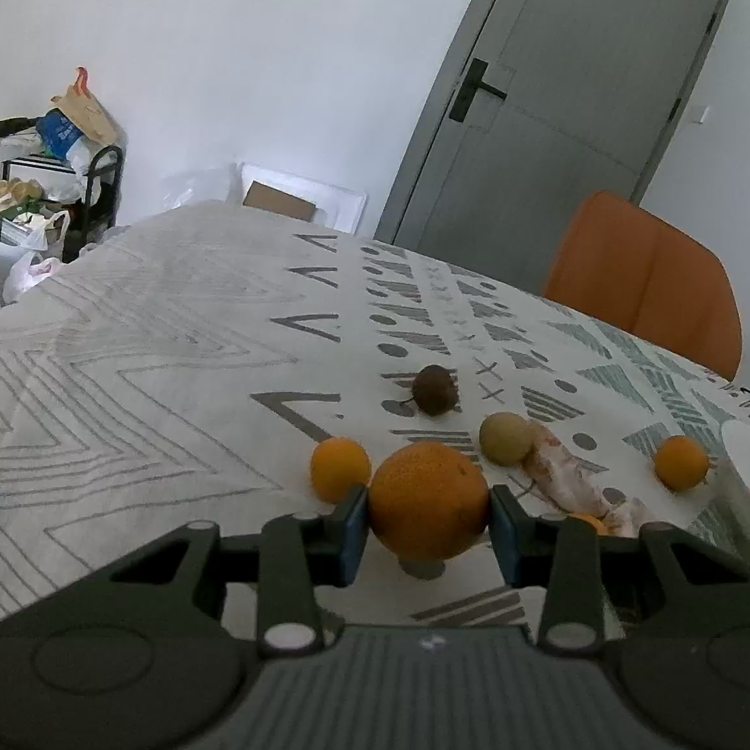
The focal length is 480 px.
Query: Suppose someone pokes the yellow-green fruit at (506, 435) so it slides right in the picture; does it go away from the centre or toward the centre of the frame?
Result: away from the centre
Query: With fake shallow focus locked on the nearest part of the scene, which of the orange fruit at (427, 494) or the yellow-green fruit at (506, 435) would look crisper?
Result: the orange fruit
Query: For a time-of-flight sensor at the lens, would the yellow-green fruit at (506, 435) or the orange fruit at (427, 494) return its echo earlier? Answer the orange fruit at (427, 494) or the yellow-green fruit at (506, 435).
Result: the orange fruit
